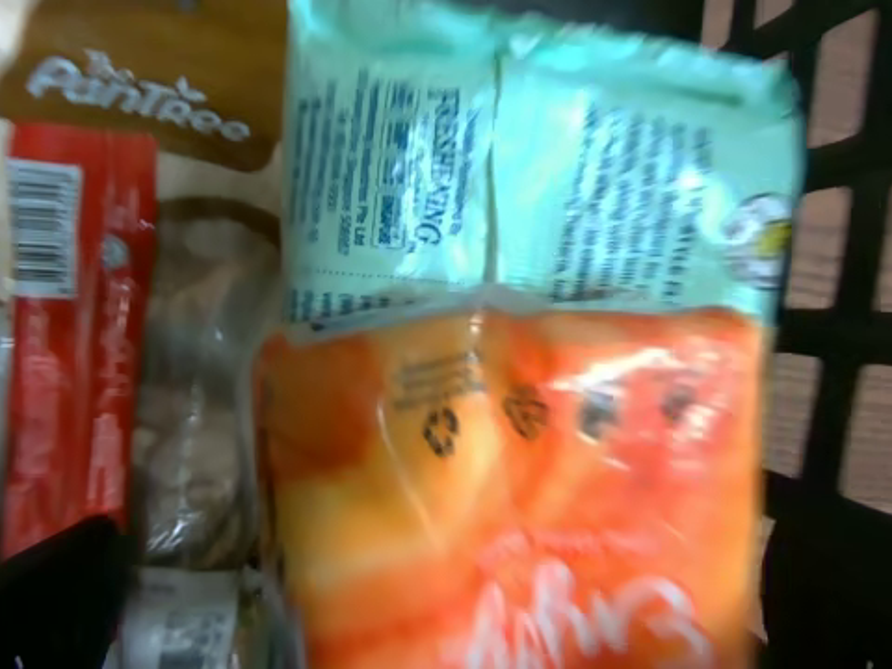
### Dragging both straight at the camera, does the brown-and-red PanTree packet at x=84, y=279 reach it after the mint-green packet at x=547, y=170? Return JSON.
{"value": "yes"}

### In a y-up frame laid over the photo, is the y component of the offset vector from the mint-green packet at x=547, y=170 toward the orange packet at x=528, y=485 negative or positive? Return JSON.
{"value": "negative"}

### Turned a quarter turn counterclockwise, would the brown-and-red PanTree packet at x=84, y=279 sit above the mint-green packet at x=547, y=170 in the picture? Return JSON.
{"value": "no"}

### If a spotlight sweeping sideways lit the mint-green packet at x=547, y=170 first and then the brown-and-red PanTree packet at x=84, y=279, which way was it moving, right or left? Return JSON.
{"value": "left"}

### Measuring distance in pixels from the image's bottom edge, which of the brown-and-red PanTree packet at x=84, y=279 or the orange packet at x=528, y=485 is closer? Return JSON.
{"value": "the orange packet"}

